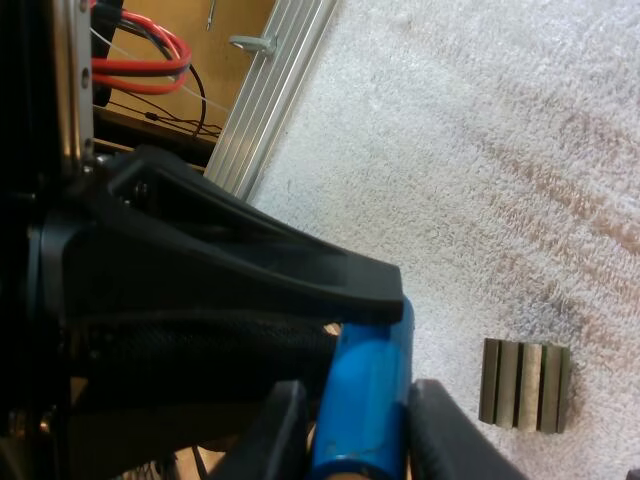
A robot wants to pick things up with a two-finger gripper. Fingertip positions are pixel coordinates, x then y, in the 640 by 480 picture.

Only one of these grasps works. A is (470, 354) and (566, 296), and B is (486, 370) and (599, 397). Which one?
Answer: B

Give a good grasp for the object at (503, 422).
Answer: [[530, 474], [548, 300]]

